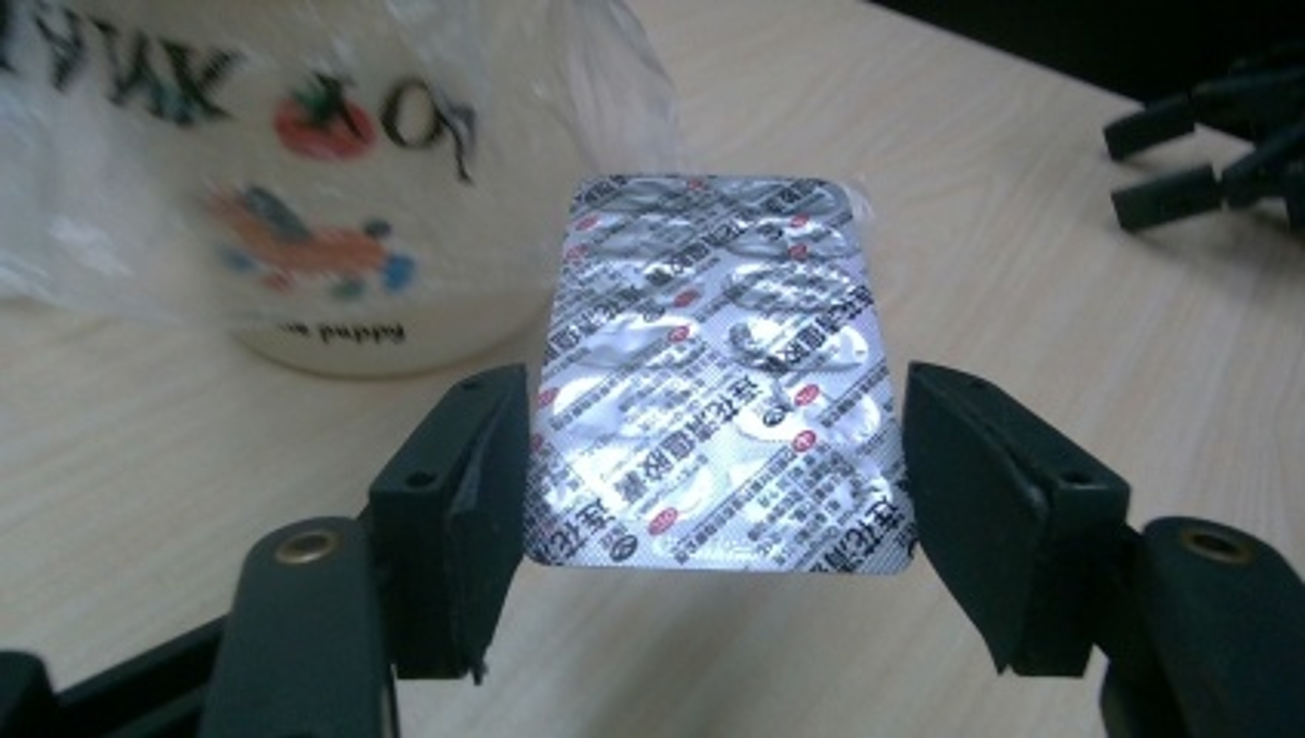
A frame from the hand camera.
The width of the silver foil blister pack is 5.2cm.
